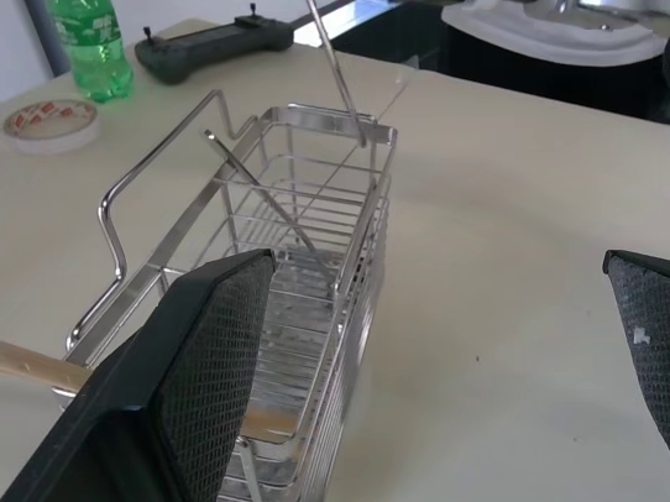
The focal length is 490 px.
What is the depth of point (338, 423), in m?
0.27
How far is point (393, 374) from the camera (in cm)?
32.3
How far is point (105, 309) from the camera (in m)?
0.18
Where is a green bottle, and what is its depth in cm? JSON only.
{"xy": [88, 24], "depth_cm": 52.3}
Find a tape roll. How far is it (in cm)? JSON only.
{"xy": [51, 124], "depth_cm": 51.9}
